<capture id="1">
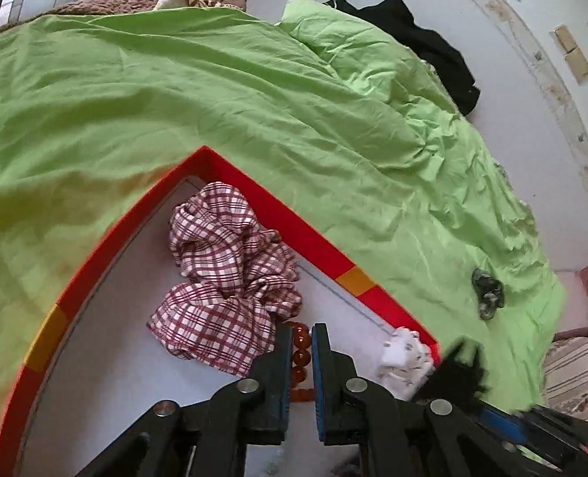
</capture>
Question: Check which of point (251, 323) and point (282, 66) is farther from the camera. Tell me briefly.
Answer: Point (282, 66).

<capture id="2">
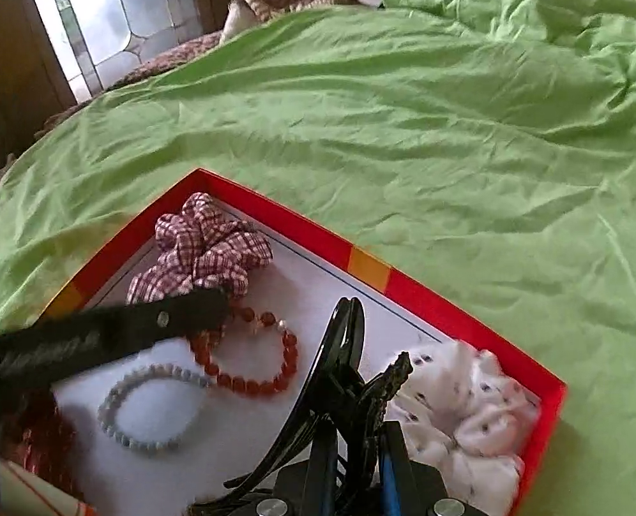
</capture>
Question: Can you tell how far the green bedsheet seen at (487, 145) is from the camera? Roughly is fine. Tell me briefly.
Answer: 309 mm or so.

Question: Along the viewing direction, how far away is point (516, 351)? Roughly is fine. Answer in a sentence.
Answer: Its depth is about 170 mm.

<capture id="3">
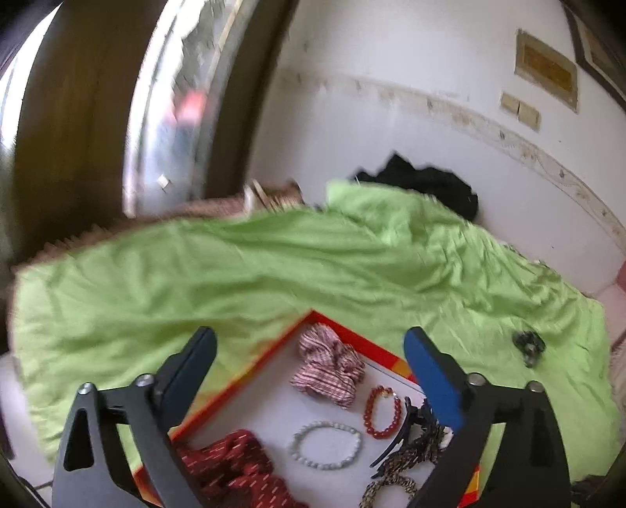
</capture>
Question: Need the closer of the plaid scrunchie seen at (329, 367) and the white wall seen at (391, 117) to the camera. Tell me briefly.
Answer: Should be the plaid scrunchie.

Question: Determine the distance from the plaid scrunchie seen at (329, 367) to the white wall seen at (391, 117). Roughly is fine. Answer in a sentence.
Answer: That's roughly 891 mm.

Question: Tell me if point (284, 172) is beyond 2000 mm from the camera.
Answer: no

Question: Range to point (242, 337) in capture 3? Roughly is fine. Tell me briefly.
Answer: 249 mm from the camera.

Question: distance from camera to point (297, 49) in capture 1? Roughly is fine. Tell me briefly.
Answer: About 346 mm from the camera.

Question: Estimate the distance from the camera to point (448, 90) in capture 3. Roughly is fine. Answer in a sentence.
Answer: Its depth is about 619 mm.

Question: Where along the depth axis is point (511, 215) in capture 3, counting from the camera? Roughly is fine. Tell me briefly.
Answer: Around 640 mm.

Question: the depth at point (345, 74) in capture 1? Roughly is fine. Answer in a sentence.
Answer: I'd say 420 mm.

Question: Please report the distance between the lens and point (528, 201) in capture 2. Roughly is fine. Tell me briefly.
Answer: 270 mm from the camera.

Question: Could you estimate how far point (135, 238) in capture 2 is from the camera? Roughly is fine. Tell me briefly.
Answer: Approximately 240 mm.

